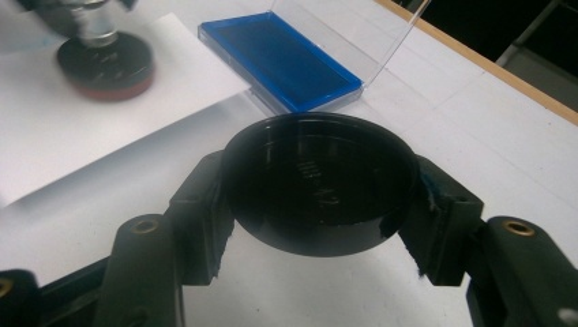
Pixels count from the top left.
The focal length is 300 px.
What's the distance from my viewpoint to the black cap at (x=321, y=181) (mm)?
Roughly 111mm.

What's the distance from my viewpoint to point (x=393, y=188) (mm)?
Roughly 99mm.

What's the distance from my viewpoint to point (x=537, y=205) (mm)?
Roughly 238mm.

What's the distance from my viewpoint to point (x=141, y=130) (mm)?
Roughly 178mm.

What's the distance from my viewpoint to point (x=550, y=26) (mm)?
Roughly 1248mm.

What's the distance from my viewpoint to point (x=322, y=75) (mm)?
Roughly 260mm.

